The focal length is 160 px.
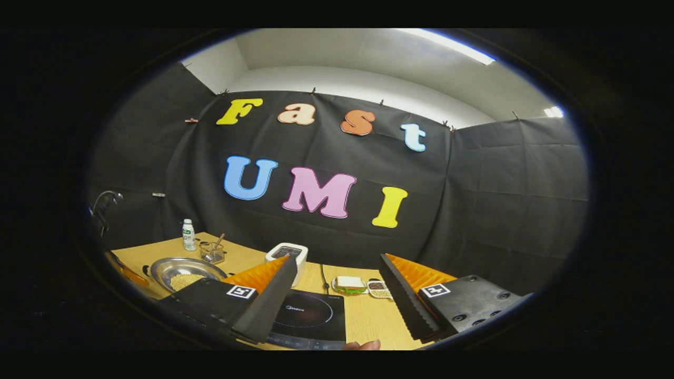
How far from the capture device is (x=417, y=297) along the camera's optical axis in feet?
0.216

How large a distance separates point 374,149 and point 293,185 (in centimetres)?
51.1

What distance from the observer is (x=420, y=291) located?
0.218 ft

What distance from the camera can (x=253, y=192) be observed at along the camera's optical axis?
847mm

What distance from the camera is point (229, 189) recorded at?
817 mm

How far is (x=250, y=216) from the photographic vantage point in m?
0.850

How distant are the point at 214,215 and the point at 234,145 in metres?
0.540

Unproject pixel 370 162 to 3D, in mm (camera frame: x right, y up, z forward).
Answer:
(183, 247, 853)

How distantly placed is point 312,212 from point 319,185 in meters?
0.174

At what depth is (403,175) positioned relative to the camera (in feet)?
2.835

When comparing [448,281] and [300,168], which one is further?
[300,168]

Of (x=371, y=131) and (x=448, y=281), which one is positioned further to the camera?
(x=371, y=131)

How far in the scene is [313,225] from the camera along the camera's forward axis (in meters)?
0.861

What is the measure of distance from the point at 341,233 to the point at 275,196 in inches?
17.31

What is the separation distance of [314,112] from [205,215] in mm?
1057

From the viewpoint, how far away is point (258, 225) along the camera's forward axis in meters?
0.856

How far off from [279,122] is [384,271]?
3.339 ft

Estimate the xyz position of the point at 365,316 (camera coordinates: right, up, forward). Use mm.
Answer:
(94, -435, 382)

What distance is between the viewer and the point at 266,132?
32.27 inches

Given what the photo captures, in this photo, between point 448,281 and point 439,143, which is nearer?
point 448,281

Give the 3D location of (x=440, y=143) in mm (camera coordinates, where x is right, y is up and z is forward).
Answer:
(721, 463, 856)
